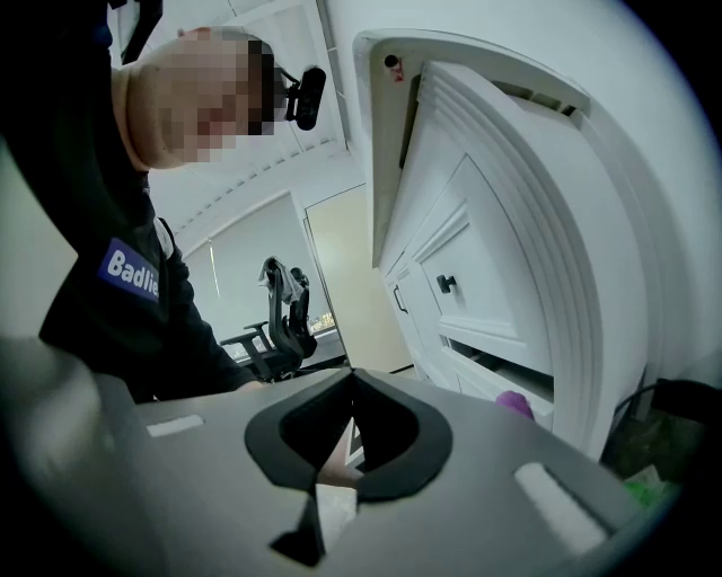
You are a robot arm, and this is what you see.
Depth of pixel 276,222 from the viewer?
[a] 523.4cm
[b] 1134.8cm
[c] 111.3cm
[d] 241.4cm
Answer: d
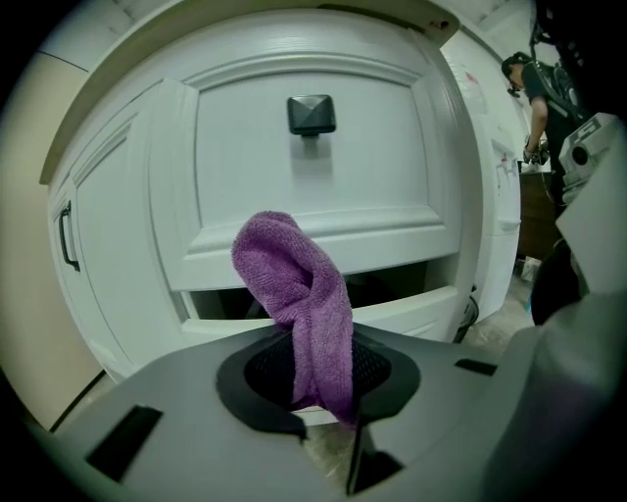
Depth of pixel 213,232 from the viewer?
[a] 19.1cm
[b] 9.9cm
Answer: b
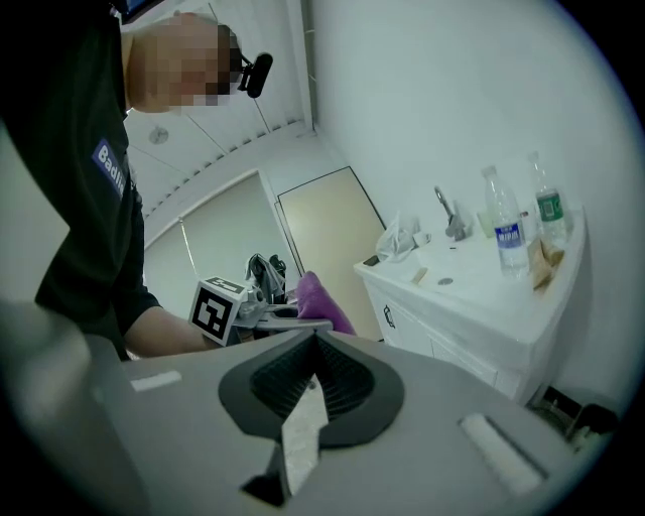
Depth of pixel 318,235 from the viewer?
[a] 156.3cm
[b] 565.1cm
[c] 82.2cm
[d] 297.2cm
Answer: a
